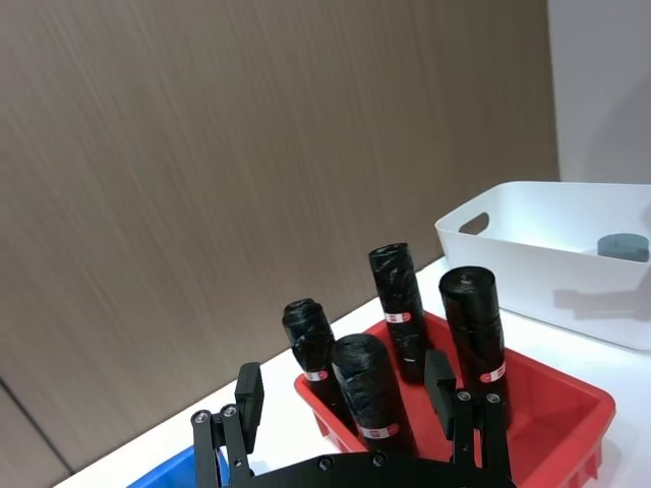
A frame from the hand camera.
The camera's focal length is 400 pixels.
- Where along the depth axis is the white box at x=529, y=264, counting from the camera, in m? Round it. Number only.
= 0.46
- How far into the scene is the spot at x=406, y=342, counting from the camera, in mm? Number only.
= 442
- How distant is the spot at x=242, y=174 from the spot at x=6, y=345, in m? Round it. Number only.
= 0.33
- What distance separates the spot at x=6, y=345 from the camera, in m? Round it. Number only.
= 0.43
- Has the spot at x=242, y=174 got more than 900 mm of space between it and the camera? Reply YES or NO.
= NO
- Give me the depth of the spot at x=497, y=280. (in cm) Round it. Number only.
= 52
